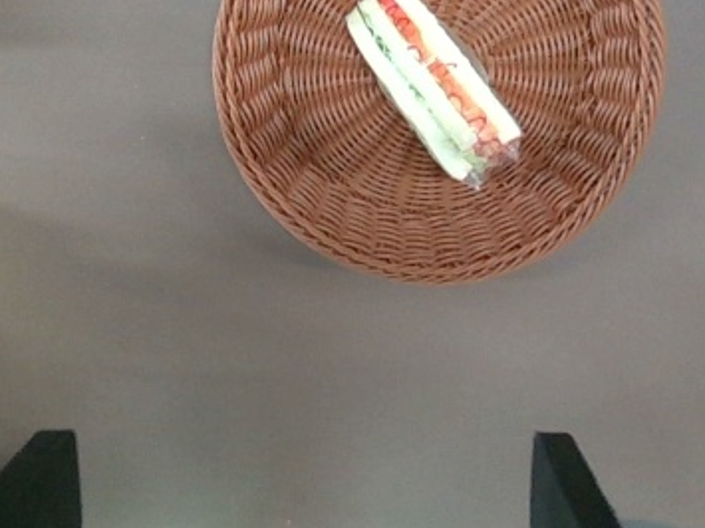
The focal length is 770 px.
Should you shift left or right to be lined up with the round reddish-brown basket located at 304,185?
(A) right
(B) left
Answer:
B
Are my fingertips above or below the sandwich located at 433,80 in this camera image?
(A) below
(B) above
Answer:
A
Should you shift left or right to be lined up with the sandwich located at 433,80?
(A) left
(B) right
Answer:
B
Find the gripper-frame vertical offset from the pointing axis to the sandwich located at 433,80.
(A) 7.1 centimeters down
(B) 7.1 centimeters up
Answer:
B
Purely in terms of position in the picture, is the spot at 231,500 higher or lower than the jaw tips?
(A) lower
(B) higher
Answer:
A
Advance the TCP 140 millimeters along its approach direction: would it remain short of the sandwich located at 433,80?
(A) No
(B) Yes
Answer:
B
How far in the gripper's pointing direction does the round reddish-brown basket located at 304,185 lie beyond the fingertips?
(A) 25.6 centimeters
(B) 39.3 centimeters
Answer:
B
